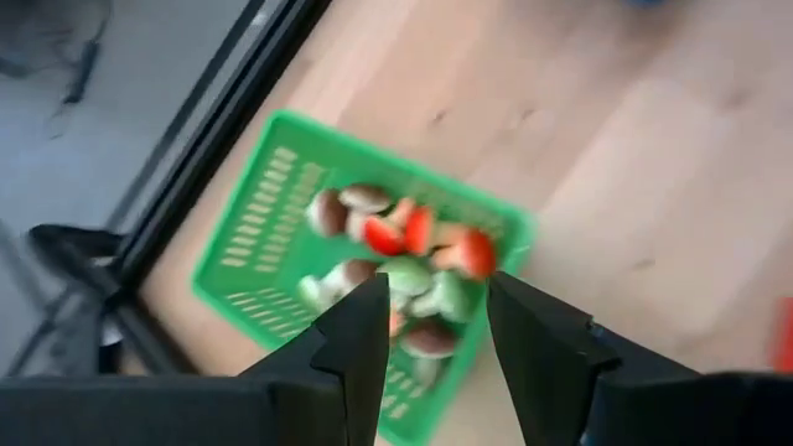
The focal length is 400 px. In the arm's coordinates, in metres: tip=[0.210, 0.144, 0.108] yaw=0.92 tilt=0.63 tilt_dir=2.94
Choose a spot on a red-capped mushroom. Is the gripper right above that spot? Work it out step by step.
Red-capped mushroom: at (468, 255)
Going straight down, the gripper lands at: (484, 305)
Offset right in the picture ≈ -0.003 m
Offset up in the picture ≈ 0.024 m
Picture right, in the arm's axes = (cos(yaw), sin(yaw)) = (cos(0.92), sin(0.92)) = (0.606, 0.796)
Picture up, in the arm's axes = (-sin(yaw), cos(yaw)) = (-0.796, 0.606)
Move = offset right × picture right + offset up × picture up = -0.003 × (0.606, 0.796) + 0.024 × (-0.796, 0.606) = (-0.021, 0.012) m
Goal = tip + move = (0.210, 0.144) + (-0.021, 0.012) = (0.189, 0.156) m
Distance to move = √((-0.021)² + 0.012²) = 0.024 m
Lined up (within 0.02 m)? 0.024 ≥ 0.02, so no
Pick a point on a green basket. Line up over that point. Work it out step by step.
Green basket: at (265, 252)
Going straight down, the gripper lands at: (484, 305)
Offset right in the picture ≈ -0.129 m
Offset up in the picture ≈ 0.032 m
Picture right, in the arm's axes = (cos(yaw), sin(yaw)) = (cos(0.92), sin(0.92)) = (0.606, 0.796)
Picture up, in the arm's axes = (-sin(yaw), cos(yaw)) = (-0.796, 0.606)
Move = offset right × picture right + offset up × picture up = -0.129 × (0.606, 0.796) + 0.032 × (-0.796, 0.606) = (-0.104, -0.083) m
Goal = tip + move = (0.210, 0.144) + (-0.104, -0.083) = (0.106, 0.061) m
Distance to move = √((-0.104)² + (-0.083)²) = 0.133 m
Lined up to begin with (within 0.02 m)? 0.133 ≥ 0.02, so no
